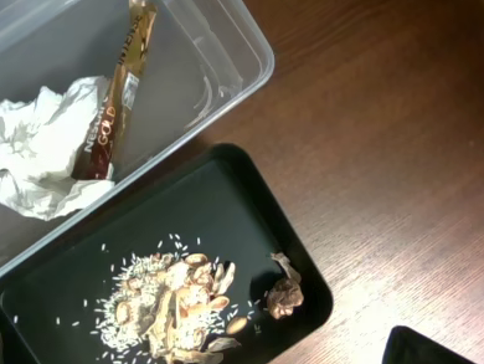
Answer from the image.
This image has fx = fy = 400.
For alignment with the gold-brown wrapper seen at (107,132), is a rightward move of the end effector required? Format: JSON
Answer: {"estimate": false}
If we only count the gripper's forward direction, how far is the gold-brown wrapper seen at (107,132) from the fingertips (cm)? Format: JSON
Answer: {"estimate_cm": 25.5}
